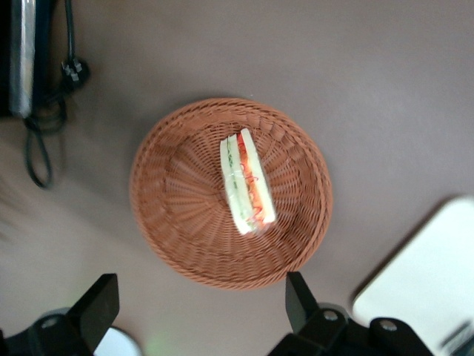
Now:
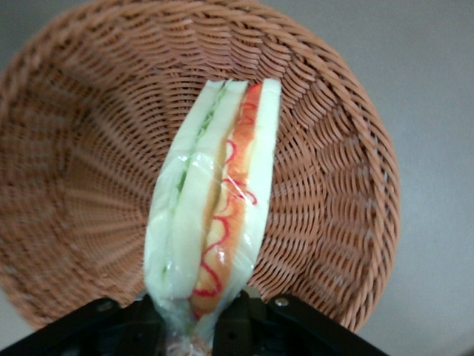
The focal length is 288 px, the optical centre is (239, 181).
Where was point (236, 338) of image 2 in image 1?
on the gripper
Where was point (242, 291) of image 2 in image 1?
on the gripper
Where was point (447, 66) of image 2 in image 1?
[344, 91]
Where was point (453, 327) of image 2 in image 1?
[389, 225]
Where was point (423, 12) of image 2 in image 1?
[324, 69]
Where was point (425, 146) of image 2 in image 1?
[345, 133]
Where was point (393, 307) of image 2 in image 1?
[354, 222]
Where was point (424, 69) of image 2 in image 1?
[333, 95]
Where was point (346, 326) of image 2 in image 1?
[318, 232]
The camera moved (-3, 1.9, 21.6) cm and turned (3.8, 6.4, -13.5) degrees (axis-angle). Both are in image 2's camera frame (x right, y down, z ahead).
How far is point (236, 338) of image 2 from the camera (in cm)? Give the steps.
Match in image 1: it moves with the camera, so can't triangulate
Depth by eye ≈ 8.6 cm
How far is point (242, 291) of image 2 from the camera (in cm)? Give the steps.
Match in image 1: it moves with the camera, so can't triangulate
Depth by eye ≈ 12.1 cm
